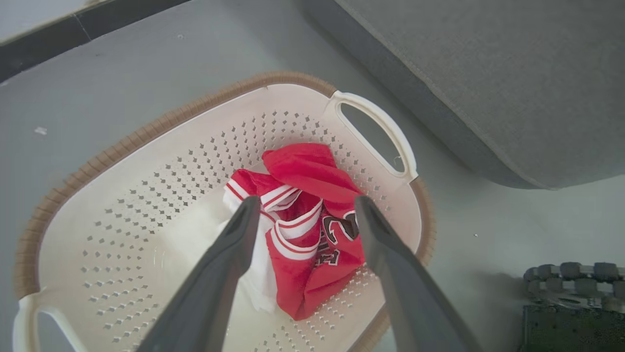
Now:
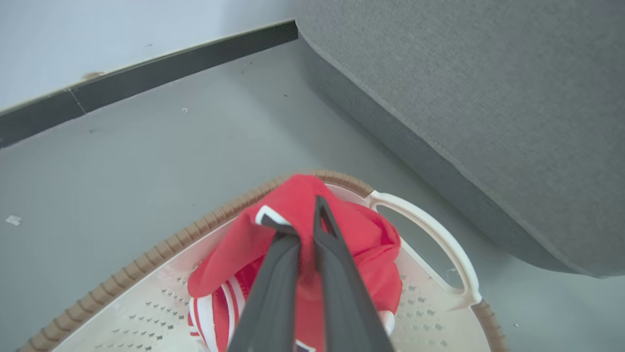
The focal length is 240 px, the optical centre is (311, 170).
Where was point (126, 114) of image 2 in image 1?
[127, 41]
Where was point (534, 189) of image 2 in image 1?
[491, 101]
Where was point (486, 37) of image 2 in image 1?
out of view
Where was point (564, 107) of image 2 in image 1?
[519, 17]
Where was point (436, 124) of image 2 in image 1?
[411, 43]
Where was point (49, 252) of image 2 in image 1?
[72, 155]
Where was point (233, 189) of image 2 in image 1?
hidden
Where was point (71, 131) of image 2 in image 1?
[80, 55]
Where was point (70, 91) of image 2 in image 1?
[75, 16]
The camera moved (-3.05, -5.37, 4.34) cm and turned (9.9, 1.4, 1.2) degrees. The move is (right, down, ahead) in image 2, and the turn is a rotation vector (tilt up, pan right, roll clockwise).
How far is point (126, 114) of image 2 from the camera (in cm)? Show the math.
In image 1: (127, 41)
Lens distortion: too large to triangulate
Depth by eye: about 37.1 cm
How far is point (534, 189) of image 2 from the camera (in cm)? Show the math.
In image 1: (491, 101)
Lens distortion: too large to triangulate
Depth by eye: about 23.2 cm
